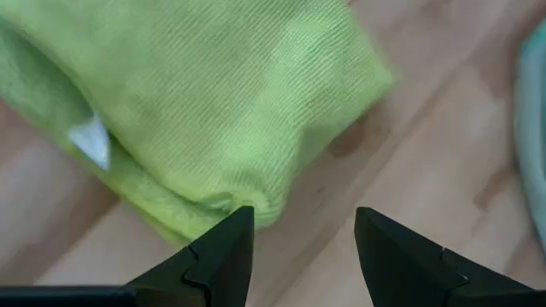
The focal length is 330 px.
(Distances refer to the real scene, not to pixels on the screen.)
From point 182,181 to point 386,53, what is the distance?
0.14 meters

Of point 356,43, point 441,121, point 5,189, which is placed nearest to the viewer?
point 5,189

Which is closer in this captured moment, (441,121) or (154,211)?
(154,211)

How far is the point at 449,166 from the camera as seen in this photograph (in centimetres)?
21.1

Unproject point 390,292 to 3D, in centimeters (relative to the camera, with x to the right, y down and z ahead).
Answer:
(2.9, 3.5, 7.9)

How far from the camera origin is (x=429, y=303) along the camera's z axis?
0.06 metres

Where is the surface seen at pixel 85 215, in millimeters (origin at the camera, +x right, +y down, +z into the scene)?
(-88, 29, 153)

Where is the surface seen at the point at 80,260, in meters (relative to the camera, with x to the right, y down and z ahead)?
(-0.090, 0.050, 0.152)

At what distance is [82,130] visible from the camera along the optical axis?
0.14m

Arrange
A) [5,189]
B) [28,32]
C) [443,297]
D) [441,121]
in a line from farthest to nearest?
[441,121], [5,189], [28,32], [443,297]

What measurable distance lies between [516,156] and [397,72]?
0.373 ft

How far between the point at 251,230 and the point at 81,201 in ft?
0.34

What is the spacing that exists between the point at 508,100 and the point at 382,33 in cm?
10.9

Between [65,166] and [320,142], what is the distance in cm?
12.2

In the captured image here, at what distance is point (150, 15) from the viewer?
0.497 ft

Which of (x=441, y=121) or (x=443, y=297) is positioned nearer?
(x=443, y=297)

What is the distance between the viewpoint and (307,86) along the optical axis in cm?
16.0

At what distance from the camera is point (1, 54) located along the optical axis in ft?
0.41

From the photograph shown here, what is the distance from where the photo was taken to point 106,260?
15.5 cm

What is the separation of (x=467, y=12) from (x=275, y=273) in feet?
0.68

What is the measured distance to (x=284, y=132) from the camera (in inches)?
6.47

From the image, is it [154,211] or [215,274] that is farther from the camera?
[154,211]

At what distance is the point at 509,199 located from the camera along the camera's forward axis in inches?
8.87
